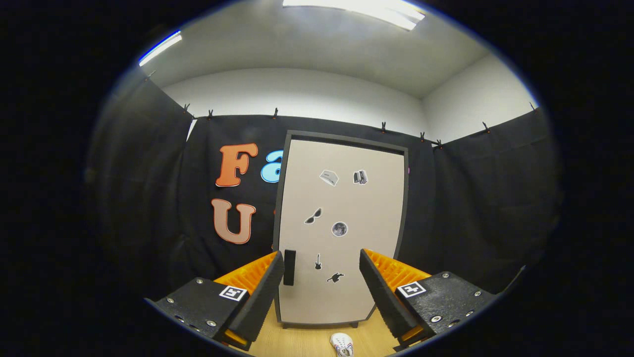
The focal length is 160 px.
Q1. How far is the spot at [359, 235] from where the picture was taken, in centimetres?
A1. about 40.0 centimetres

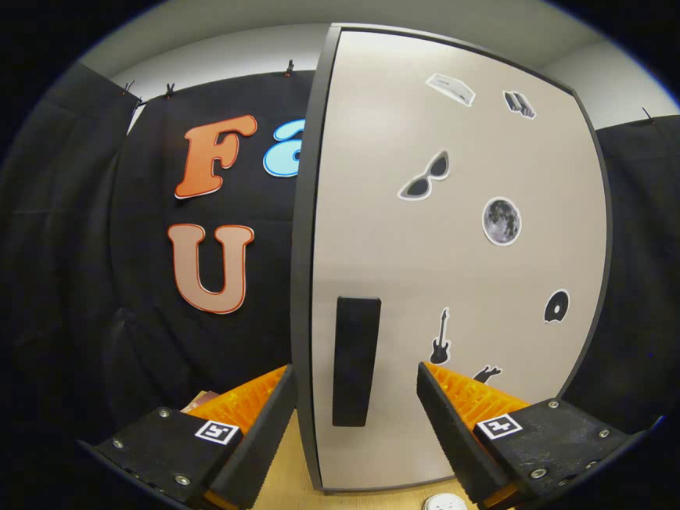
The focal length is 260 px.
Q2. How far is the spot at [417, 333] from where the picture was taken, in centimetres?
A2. about 18.0 centimetres

